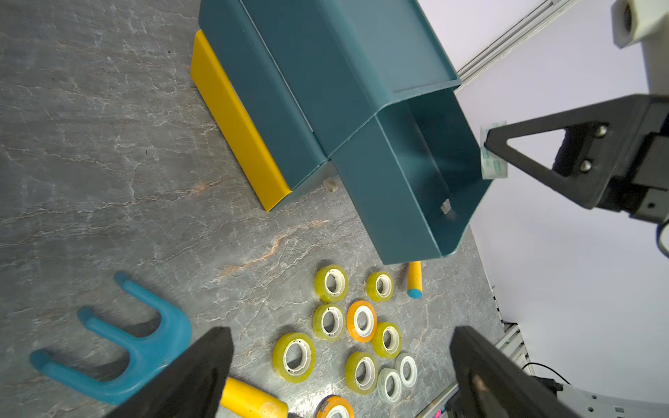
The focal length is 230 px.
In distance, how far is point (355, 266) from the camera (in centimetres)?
38.9

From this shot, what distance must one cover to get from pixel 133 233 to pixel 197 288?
81 millimetres

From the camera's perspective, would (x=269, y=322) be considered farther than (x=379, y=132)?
Yes

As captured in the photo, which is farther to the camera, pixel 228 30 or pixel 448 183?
pixel 448 183

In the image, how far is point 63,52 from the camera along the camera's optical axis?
24.8 centimetres

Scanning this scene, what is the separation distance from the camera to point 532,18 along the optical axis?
0.618 m

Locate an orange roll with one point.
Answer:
[334,407]

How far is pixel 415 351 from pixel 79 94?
558 millimetres

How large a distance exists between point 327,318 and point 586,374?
2.345ft

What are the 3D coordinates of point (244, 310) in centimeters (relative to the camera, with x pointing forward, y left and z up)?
(27.3, 10.7, -11.4)

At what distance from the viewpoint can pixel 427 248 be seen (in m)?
0.175

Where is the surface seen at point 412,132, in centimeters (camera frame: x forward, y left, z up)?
(31.0, -9.9, 9.0)

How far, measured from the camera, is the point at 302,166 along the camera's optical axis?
234 millimetres

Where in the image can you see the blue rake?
[137,347]

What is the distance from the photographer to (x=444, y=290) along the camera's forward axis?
51.1 centimetres

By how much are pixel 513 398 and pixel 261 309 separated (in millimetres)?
271

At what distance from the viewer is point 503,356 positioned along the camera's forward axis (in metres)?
0.075

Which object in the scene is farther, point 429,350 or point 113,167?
point 429,350

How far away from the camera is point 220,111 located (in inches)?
11.64
